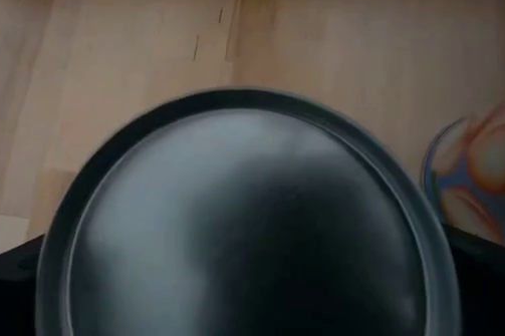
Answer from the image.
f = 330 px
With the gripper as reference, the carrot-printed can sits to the right.
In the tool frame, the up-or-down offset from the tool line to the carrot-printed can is 1.3 cm up.
